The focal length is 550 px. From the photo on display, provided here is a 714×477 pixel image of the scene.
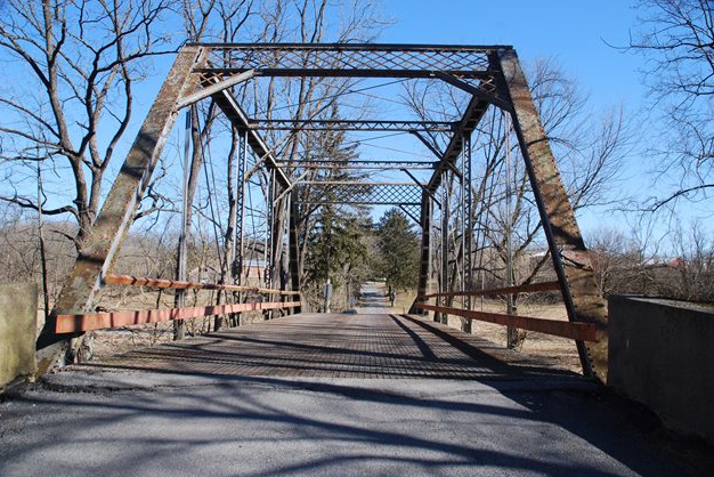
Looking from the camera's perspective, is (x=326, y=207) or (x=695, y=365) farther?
(x=326, y=207)

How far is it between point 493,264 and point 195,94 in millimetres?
16248

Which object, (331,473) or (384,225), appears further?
(384,225)

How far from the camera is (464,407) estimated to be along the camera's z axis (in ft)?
11.3

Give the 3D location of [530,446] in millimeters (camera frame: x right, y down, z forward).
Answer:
(916, 1097, 2887)

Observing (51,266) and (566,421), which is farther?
(51,266)

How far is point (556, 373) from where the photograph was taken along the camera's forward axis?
439 cm

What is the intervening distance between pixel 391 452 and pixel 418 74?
6.07 metres

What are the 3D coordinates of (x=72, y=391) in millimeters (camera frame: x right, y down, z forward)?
(-1867, 1007, 3602)

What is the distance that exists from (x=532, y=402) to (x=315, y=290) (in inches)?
1182

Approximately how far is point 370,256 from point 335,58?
118 ft

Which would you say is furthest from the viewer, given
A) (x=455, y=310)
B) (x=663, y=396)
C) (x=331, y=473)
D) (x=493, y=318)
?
(x=455, y=310)

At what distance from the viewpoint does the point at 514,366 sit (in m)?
4.79

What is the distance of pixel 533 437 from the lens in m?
3.01

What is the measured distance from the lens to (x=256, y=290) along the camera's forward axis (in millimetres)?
10874

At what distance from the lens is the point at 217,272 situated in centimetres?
1281

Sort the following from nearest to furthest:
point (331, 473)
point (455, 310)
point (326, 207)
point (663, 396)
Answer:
point (331, 473), point (663, 396), point (455, 310), point (326, 207)

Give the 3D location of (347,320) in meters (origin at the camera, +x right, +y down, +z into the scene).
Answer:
(-0.27, 2.25, 15.11)

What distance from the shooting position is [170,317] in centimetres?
560

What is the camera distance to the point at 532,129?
5.71m

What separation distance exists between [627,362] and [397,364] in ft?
6.65

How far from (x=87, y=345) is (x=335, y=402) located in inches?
213

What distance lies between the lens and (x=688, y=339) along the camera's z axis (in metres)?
2.86
